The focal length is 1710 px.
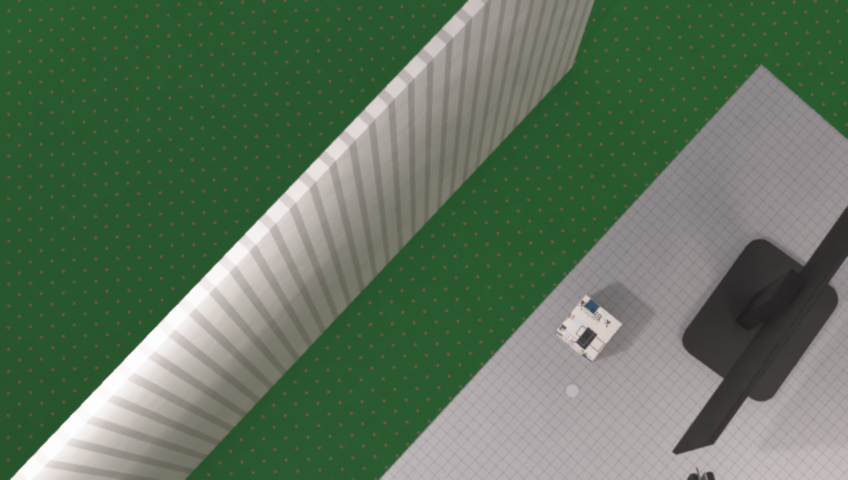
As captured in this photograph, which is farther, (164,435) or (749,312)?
(164,435)

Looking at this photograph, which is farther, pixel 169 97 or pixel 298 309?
pixel 169 97

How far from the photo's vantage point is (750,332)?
2677mm

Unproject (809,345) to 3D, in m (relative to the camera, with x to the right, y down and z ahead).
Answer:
(0.605, 0.166, 2.676)

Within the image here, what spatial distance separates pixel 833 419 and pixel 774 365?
12.4 centimetres

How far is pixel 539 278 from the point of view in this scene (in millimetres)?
3552

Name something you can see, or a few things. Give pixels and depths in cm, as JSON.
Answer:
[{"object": "box", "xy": [588, 328], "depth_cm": 262.2}]

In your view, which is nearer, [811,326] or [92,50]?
[811,326]

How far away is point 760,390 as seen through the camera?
2.66 m

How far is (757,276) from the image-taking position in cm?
269.2

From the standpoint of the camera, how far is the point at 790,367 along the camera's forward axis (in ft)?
8.76

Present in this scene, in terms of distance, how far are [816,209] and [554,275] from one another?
2.996ft

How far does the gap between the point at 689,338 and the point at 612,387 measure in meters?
0.14

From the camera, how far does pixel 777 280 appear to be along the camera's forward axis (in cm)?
249.7

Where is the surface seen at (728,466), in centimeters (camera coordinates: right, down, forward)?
(47.4, 35.2, 265.3)

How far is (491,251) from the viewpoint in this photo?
3561mm

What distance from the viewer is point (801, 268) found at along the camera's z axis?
2695 mm

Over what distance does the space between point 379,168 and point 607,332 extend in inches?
17.03
